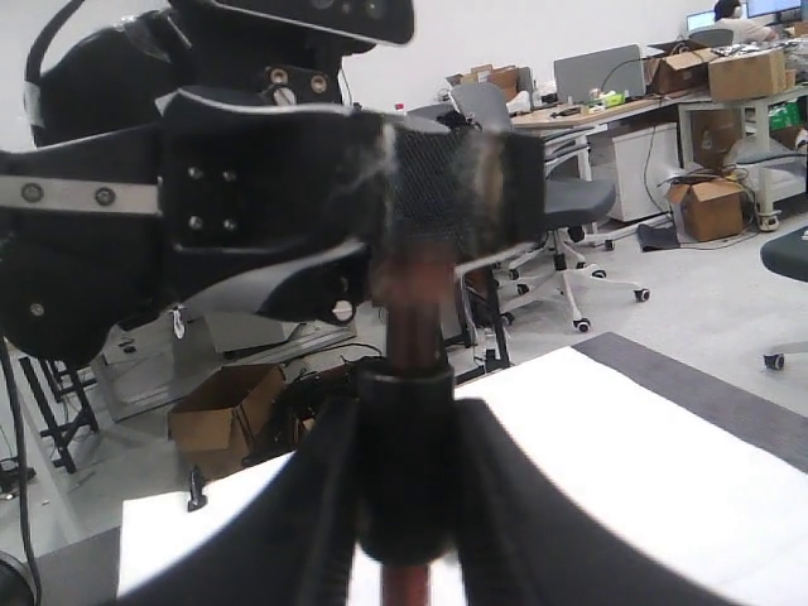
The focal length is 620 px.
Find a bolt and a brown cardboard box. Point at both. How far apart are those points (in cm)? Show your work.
Bolt: at (32, 192), depth ~ 15.0 cm
Brown cardboard box: at (748, 76), depth ~ 308.1 cm
Difference across the image ~ 203.0 cm
Depth difference = 308.1 - 15.0 = 293.1 cm
Total distance = sqrt(difference across the image**2 + depth difference**2) = sqrt(203.0**2 + 293.1**2) = 356.5 cm
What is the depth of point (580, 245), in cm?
362.7
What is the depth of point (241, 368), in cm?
244.9
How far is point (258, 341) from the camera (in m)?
3.289
